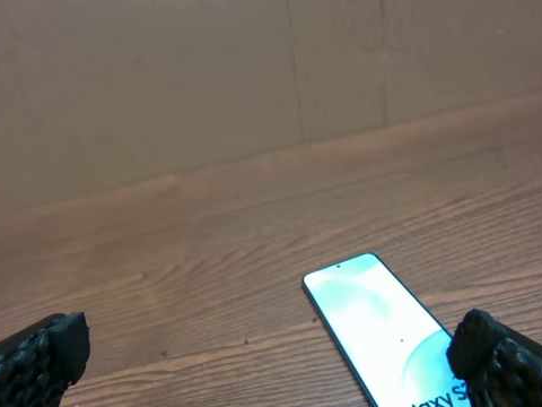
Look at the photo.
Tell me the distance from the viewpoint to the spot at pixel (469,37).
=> It's roughly 0.590 meters from the lens.
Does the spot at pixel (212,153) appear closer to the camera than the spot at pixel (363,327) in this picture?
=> no
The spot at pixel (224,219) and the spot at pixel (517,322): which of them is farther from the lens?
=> The spot at pixel (224,219) is further away.
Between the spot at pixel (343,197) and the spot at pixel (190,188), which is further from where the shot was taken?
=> Farther: the spot at pixel (190,188)
